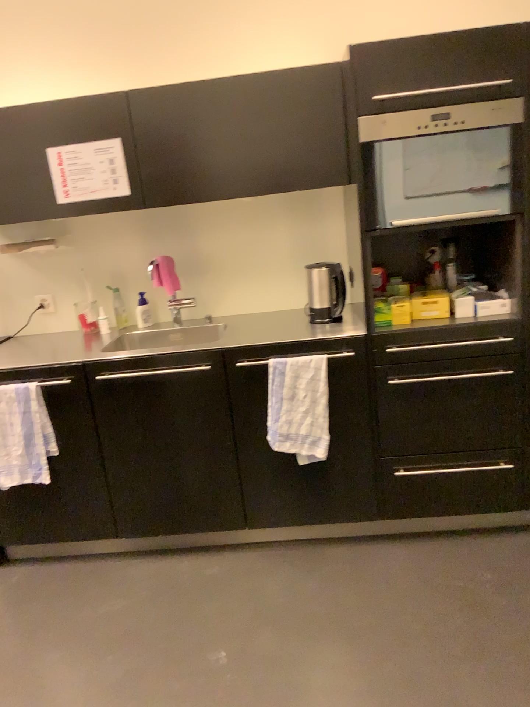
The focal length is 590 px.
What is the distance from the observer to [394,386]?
2236 mm

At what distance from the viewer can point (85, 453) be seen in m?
2.40

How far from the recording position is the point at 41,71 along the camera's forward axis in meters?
2.59

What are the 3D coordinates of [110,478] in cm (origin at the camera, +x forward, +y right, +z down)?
(242, -63, 55)

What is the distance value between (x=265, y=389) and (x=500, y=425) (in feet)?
3.00

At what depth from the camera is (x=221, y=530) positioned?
2.46 m

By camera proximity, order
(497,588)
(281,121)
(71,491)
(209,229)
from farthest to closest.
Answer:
(209,229) > (71,491) > (281,121) > (497,588)

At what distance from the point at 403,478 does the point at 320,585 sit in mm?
523

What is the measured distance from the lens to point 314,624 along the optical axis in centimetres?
200

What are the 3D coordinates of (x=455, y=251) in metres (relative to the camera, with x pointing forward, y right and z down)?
(2.53, 0.83, -0.41)

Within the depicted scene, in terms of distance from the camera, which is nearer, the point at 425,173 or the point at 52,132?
the point at 425,173

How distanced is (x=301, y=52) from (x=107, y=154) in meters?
0.93

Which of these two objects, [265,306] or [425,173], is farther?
[265,306]

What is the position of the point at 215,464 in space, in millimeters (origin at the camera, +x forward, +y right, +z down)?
(2369, -196, 478)

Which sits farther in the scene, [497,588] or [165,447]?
[165,447]

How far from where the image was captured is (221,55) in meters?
2.53

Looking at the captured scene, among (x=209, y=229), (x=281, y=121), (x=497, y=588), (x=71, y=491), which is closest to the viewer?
(x=497, y=588)

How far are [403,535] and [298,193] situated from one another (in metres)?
1.54

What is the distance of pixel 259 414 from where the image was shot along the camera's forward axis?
2297 mm

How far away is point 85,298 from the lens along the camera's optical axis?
285 centimetres

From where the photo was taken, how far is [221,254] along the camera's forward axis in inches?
109

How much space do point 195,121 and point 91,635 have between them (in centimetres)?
193

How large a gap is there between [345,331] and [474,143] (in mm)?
814
